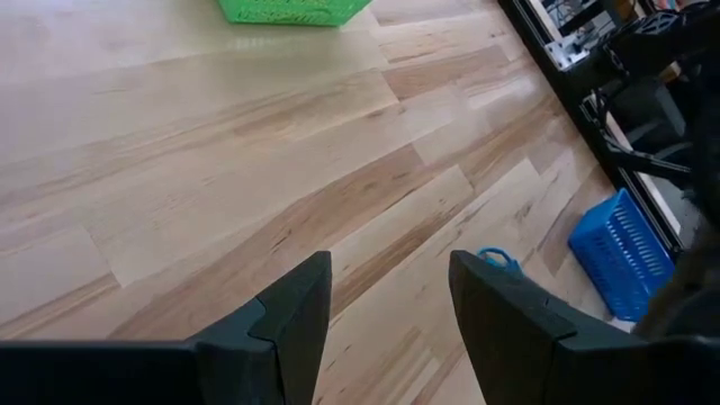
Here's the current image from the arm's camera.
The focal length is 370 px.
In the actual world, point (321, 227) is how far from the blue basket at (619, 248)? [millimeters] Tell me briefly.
The direct distance between point (321, 227) and the blue basket at (619, 248) works out to 369 millimeters.
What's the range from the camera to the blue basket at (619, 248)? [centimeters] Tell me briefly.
The estimated depth of the blue basket at (619, 248) from the camera is 42.9 centimeters.
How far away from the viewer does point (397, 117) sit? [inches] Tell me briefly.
The camera sees point (397, 117) at a depth of 15.0 inches.
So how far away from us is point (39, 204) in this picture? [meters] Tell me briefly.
The distance from the camera to point (39, 204) is 0.197 meters.
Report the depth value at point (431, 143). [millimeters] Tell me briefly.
Along the camera's viewing axis, point (431, 143) is 396 millimeters out.
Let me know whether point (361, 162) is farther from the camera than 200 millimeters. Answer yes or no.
Yes.
